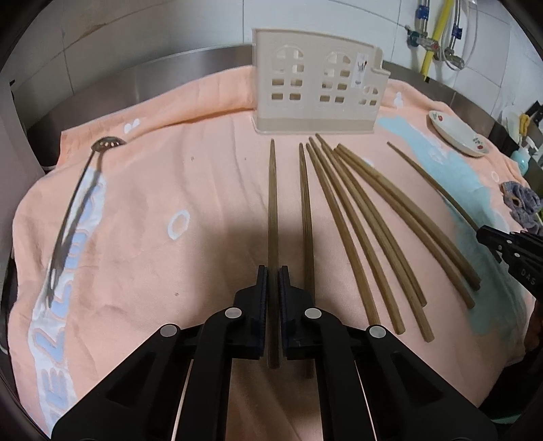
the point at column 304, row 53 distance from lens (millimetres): 179
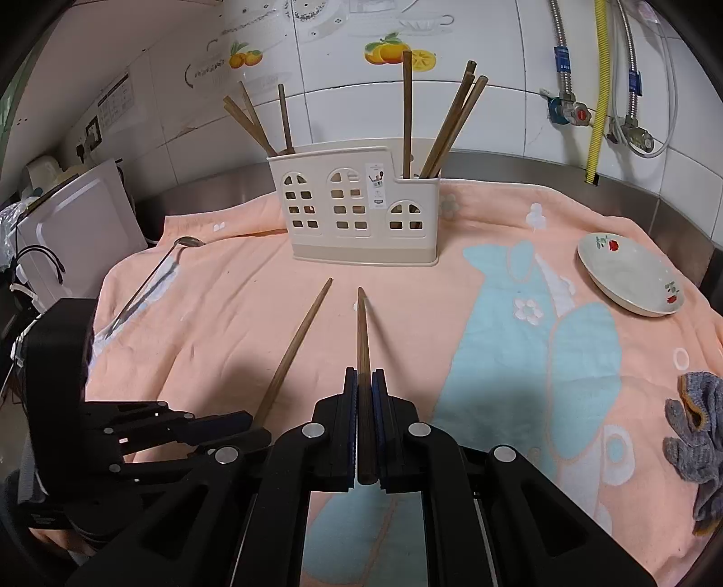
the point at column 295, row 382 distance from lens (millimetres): 218
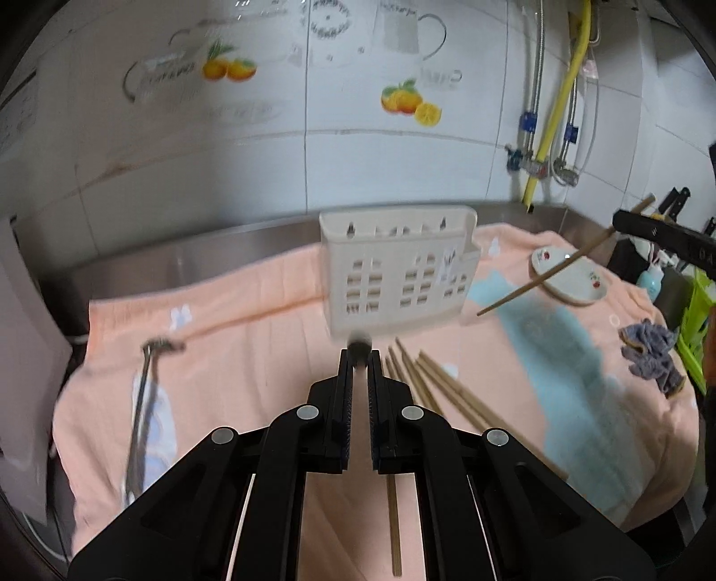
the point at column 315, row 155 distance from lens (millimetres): 322
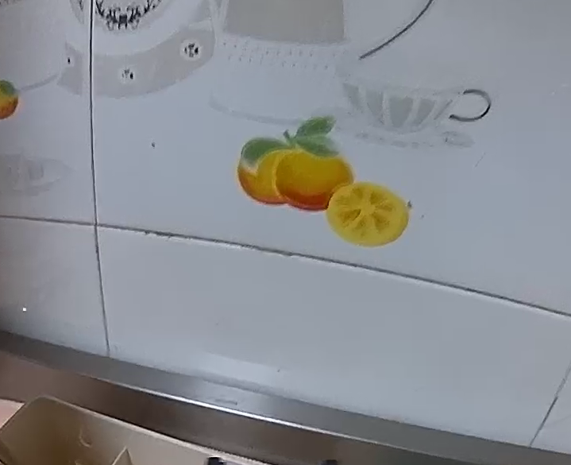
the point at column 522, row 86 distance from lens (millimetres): 231
